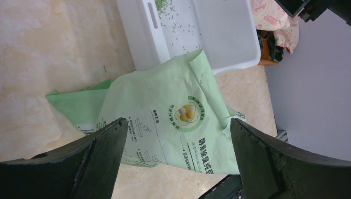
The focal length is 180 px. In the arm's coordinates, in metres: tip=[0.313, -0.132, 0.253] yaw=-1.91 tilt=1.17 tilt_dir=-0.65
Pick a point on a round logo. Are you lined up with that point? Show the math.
Round logo: at (186, 113)
Where the gripper would land, going straight down: (131, 127)
Error right in the image: about 0.052 m
Error up in the image: about 0.017 m
Image right, in the arm's axes = (cos(yaw), sin(yaw)) = (cos(-1.91), sin(-1.91)) = (-0.333, -0.943)
Image up, in the arm's axes = (-sin(yaw), cos(yaw)) = (0.943, -0.333)
Move = error right * image right + error up * image up = 0.052 * (-0.333, -0.943) + 0.017 * (0.943, -0.333) = (-0.001, -0.055) m
New position = tip + move = (0.313, -0.132) + (-0.001, -0.055) = (0.312, -0.187) m
Length of the move = sqrt((-0.001)^2 + (-0.055)^2) = 0.055 m
Lined up (within 0.02 m)? 0.055 >= 0.02, so no
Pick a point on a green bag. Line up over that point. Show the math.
Green bag: at (165, 103)
Where the gripper would land, going straight down: (131, 127)
Error right in the image: about 0.027 m
Error up in the image: about 0.029 m
Image right, in the arm's axes = (cos(yaw), sin(yaw)) = (cos(-1.91), sin(-1.91)) = (-0.333, -0.943)
Image up, in the arm's axes = (-sin(yaw), cos(yaw)) = (0.943, -0.333)
Move = error right * image right + error up * image up = 0.027 * (-0.333, -0.943) + 0.029 * (0.943, -0.333) = (0.018, -0.035) m
New position = tip + move = (0.313, -0.132) + (0.018, -0.035) = (0.331, -0.167) m
Length of the move = sqrt(0.018^2 + (-0.035)^2) = 0.039 m
Lined up before moving (within 0.02 m)? 0.039 >= 0.02, so no
